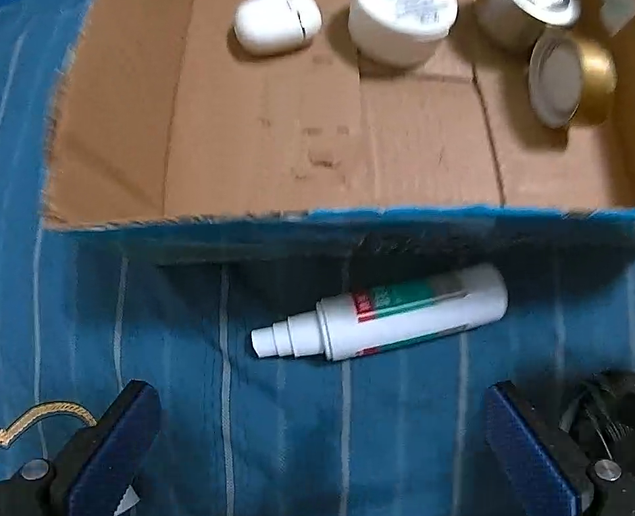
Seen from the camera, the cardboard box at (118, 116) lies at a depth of 16.1 cm.
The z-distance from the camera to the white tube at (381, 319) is 18.8 cm.
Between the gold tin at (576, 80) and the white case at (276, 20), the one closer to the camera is the gold tin.
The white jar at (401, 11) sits 20.1 cm from the camera.
